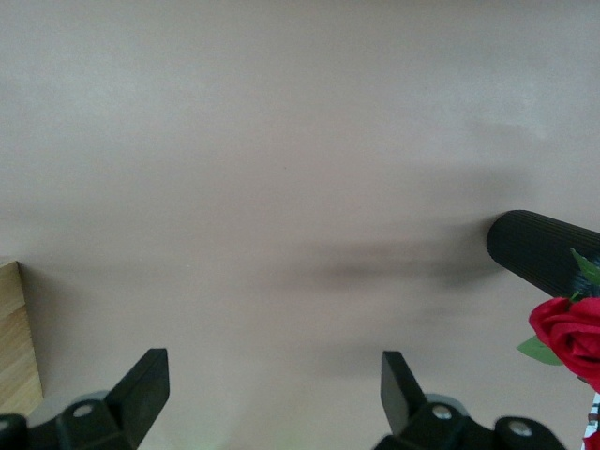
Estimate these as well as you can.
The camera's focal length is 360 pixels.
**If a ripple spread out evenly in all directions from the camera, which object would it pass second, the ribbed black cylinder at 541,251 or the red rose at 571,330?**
The ribbed black cylinder

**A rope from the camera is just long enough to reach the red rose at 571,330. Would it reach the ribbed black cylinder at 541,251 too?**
No

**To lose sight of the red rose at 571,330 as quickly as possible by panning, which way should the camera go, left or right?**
Left

